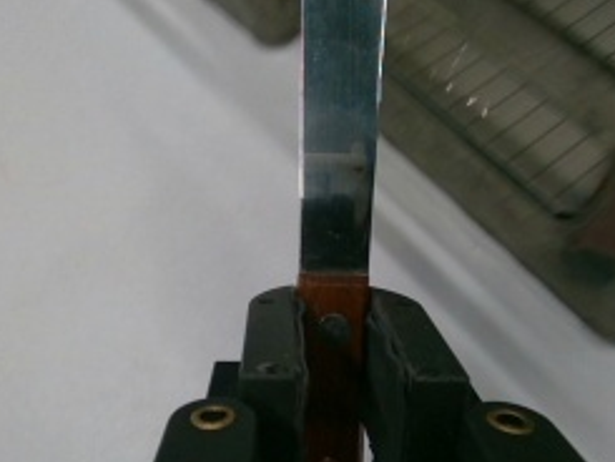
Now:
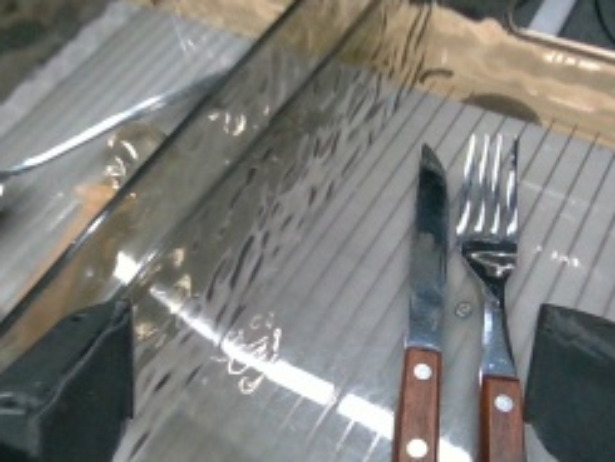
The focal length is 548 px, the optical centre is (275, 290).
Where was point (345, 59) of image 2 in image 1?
out of view
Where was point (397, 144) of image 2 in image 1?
out of view
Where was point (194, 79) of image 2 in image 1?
out of view
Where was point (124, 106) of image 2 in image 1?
out of view
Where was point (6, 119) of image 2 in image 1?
out of view
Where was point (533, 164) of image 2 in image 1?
out of view
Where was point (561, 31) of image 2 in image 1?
out of view
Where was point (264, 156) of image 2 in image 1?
out of view
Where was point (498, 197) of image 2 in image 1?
out of view
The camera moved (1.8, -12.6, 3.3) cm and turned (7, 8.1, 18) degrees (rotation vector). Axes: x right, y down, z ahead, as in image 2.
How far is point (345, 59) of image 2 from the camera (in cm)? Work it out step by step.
Match in image 1: out of view, so can't triangulate
Depth: about 19.7 cm
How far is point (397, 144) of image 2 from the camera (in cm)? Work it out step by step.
Match in image 1: out of view, so can't triangulate
Depth: about 26.0 cm
